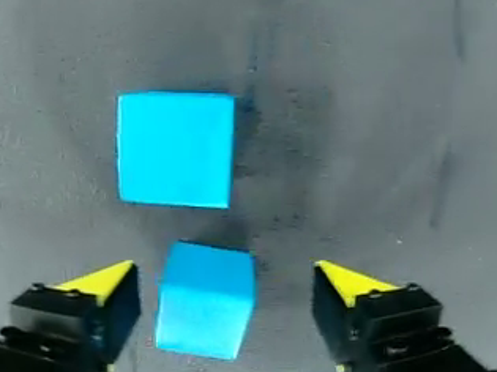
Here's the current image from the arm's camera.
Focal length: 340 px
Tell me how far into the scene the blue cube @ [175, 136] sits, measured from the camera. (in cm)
The camera is 8.3 cm from the blue cube @ [175, 136].
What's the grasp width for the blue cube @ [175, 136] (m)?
It measures about 0.030 m.
